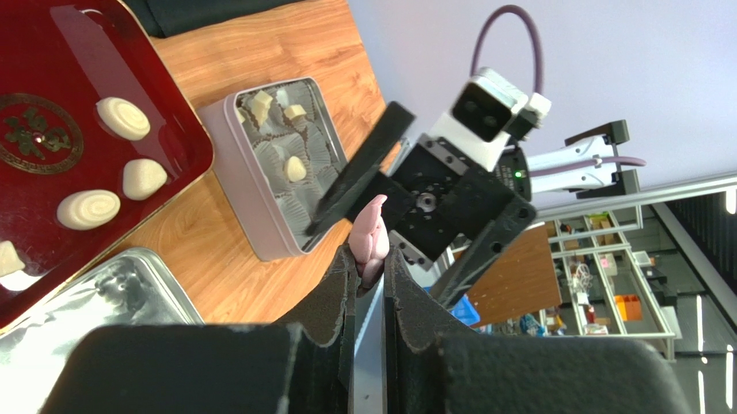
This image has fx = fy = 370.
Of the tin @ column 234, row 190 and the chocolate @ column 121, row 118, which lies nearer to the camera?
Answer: the chocolate
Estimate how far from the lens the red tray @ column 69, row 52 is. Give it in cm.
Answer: about 27.9 cm
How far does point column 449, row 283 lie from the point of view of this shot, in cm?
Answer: about 24.5 cm
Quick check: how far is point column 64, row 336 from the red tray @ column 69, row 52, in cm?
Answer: about 20.7 cm
